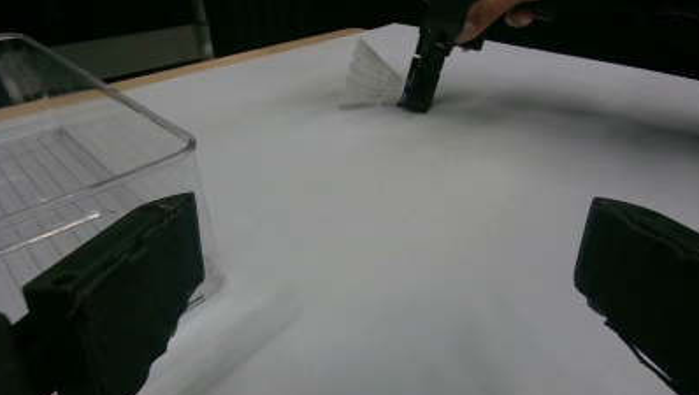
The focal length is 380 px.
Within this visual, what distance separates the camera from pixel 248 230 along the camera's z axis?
0.225m

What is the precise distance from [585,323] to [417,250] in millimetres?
88

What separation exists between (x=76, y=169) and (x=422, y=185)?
0.815 feet

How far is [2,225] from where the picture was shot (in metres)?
0.114

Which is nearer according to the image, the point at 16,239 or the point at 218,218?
the point at 16,239

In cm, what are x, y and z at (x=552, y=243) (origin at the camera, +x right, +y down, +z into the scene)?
(11.9, 2.7, 22.2)

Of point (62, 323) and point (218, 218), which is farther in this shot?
point (218, 218)

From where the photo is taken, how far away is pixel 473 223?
0.771 ft

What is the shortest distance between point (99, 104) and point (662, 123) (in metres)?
0.473

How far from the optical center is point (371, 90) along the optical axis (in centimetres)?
37.1

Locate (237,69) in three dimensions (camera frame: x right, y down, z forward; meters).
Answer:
(-0.136, -0.157, 0.466)

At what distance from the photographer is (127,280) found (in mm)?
64

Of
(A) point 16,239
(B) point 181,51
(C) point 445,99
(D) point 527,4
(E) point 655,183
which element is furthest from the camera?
(B) point 181,51

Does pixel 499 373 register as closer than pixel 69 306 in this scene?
No

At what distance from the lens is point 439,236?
22.5 cm

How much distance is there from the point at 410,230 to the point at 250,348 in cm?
11.1

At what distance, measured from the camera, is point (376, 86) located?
1.206ft

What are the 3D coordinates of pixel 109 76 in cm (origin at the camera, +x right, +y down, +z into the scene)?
(-104.9, -53.1, 166.5)

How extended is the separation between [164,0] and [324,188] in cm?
178.4

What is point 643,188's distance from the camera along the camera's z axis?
270mm

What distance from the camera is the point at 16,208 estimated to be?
0.238 m

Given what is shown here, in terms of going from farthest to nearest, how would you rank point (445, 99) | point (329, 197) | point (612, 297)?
point (445, 99)
point (329, 197)
point (612, 297)

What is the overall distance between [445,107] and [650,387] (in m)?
0.281
